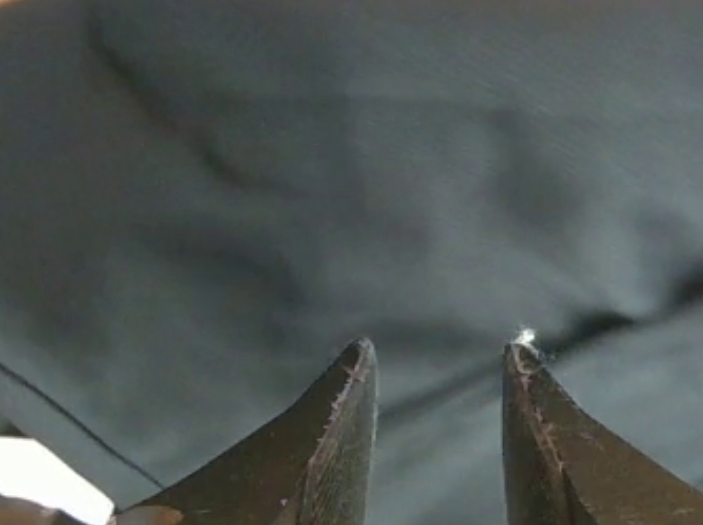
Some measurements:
point [127, 173]/point [444, 342] closer to camera = point [127, 173]
camera-to-point [484, 220] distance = 15.4 centimetres
point [36, 464] distance from viewpoint = 17.0 centimetres
line length point [127, 173] to point [444, 342] = 7.5 centimetres
sensor-to-point [596, 165] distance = 14.9 centimetres
depth reading for point [651, 165] = 15.1 centimetres
camera-to-point [516, 108] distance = 13.7 centimetres
